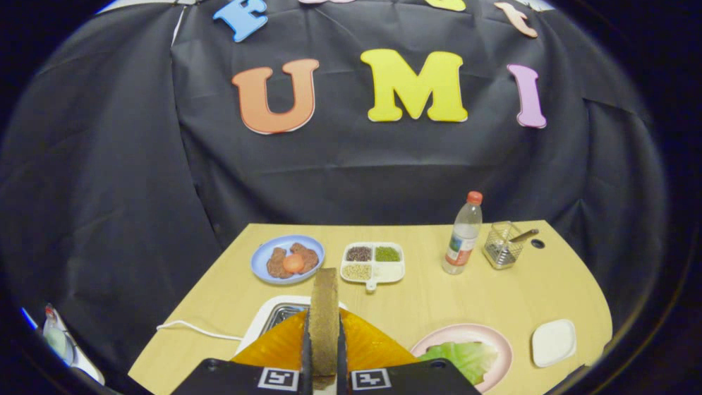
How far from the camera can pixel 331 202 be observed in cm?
86.5

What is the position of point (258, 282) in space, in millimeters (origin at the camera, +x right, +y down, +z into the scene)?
(-230, 244, 499)

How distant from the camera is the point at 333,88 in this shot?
2.322ft

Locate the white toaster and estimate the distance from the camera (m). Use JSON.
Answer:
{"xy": [270, 317], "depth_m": 0.243}

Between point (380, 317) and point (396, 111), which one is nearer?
point (380, 317)

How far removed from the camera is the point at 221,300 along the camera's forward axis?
16.63 inches

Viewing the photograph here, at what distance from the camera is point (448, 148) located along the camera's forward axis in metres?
0.77

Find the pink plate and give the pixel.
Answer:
[499,345]

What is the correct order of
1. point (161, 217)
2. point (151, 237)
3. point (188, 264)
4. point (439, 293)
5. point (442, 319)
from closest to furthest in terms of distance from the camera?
point (442, 319) → point (439, 293) → point (151, 237) → point (161, 217) → point (188, 264)

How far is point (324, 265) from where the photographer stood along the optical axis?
56.8cm

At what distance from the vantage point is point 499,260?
48.2 centimetres

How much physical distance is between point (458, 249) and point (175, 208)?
95.0 cm

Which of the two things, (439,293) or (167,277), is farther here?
(167,277)

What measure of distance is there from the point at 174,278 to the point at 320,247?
63.8 cm

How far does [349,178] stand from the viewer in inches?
32.60

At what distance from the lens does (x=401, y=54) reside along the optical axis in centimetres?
63.3

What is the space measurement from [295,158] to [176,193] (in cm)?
50.2

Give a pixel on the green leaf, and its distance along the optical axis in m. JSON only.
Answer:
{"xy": [464, 357], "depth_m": 0.236}

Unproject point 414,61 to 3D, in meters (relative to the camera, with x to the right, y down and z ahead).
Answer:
(0.236, -0.558, 0.640)

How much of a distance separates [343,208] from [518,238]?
24.63 inches
